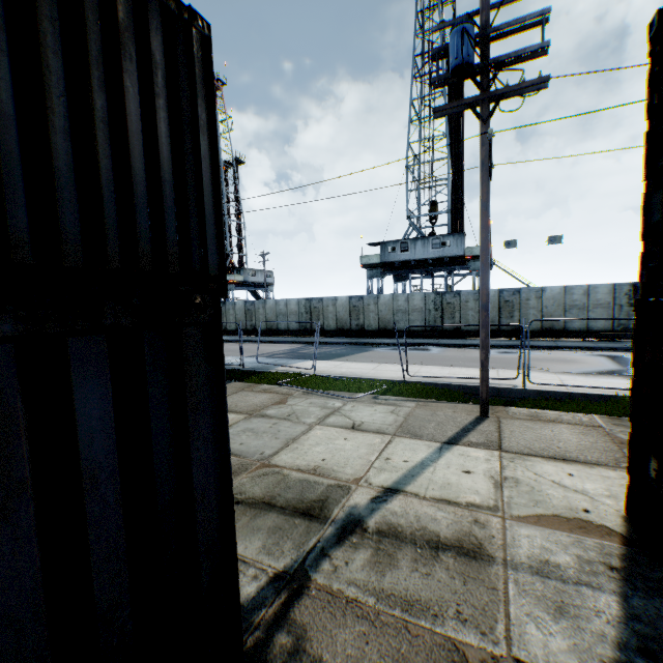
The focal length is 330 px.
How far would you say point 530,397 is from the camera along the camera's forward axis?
10.3m

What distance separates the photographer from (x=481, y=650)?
9.00ft

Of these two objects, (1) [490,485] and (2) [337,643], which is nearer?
(2) [337,643]

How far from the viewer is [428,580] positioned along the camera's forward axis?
11.3 feet

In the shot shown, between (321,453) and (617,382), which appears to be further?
(617,382)

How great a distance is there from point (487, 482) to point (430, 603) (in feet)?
8.36

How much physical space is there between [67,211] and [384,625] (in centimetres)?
435

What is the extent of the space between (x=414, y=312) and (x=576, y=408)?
16.8m

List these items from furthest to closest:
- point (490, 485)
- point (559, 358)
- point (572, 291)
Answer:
point (572, 291) → point (559, 358) → point (490, 485)

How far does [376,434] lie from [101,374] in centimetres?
654

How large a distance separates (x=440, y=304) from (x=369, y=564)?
878 inches

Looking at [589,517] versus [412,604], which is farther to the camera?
[589,517]

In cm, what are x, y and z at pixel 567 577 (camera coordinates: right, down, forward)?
(243, 253, 341)

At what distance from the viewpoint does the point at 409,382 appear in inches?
470

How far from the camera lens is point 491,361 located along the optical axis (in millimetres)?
16078

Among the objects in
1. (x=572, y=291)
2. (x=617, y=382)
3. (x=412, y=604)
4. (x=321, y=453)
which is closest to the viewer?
(x=412, y=604)

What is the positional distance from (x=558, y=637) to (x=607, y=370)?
13.9 m

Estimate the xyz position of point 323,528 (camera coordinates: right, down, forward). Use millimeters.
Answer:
(-101, 2553, 4289)

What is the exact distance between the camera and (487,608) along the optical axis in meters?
3.11

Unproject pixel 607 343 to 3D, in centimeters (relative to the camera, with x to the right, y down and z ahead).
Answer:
(1576, 68, 1892)

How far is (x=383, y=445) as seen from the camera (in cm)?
667

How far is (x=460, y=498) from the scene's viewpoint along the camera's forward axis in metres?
4.82

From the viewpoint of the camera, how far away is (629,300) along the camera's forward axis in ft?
64.0
